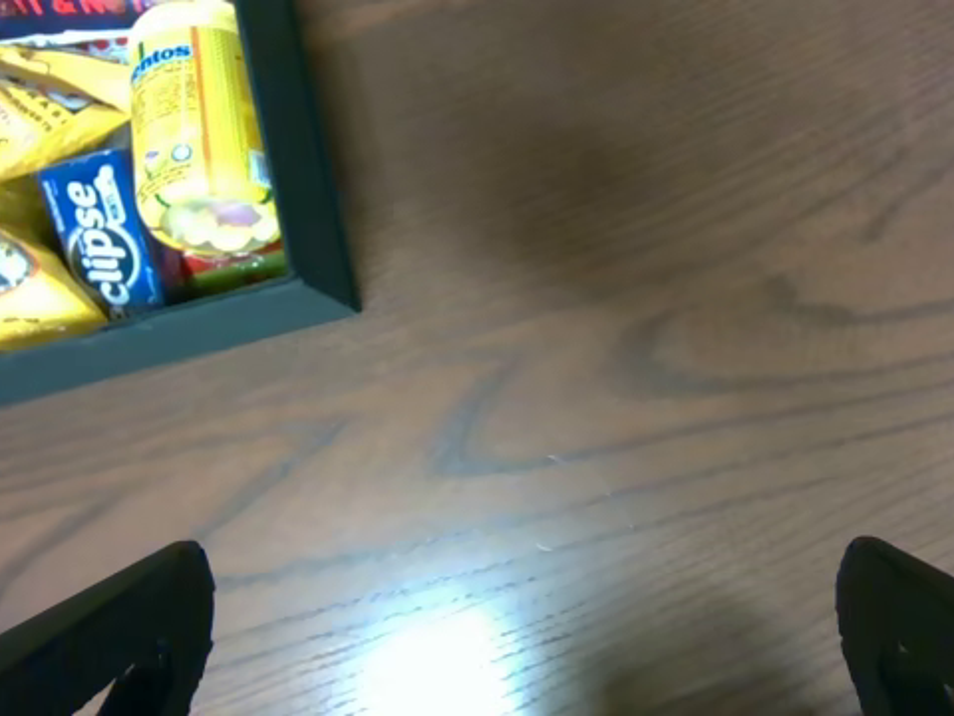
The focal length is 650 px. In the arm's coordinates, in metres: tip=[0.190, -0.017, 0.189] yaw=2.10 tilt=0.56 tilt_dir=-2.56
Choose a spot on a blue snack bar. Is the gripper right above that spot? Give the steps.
Blue snack bar: at (88, 185)
Where the gripper would land: (534, 488)
Offset right in the image ≈ -0.179 m
Offset up in the image ≈ 0.122 m
Image right, in the arm's axes = (cos(yaw), sin(yaw)) = (cos(2.10), sin(2.10)) = (-0.505, 0.863)
Image up, in the arm's axes = (-sin(yaw), cos(yaw)) = (-0.863, -0.505)
Move = offset right × image right + offset up × image up = -0.179 × (-0.505, 0.863) + 0.122 × (-0.863, -0.505) = (-0.015, -0.216) m
Goal = tip + move = (0.190, -0.017) + (-0.015, -0.216) = (0.175, -0.233) m
Length of the move = √((-0.015)² + (-0.216)²) = 0.217 m
Lined up (within 0.02 m)? 0.217 ≥ 0.02, so no
